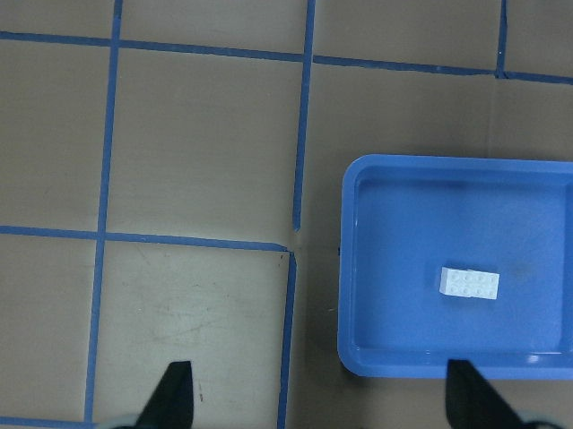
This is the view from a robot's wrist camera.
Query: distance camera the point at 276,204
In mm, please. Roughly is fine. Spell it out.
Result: five hundred twenty-seven millimetres
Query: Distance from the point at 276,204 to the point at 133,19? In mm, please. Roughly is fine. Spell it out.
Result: two hundred ninety-six millimetres
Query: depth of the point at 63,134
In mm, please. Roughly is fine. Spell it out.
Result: five hundred twenty-four millimetres
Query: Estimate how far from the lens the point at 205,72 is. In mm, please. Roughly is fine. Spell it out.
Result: five hundred twenty-seven millimetres
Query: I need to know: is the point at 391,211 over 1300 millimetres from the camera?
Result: no
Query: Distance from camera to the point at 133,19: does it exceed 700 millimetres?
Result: no
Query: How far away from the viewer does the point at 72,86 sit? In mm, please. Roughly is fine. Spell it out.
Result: five hundred twenty-five millimetres
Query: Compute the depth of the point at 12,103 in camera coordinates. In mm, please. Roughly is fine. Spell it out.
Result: five hundred twenty-three millimetres
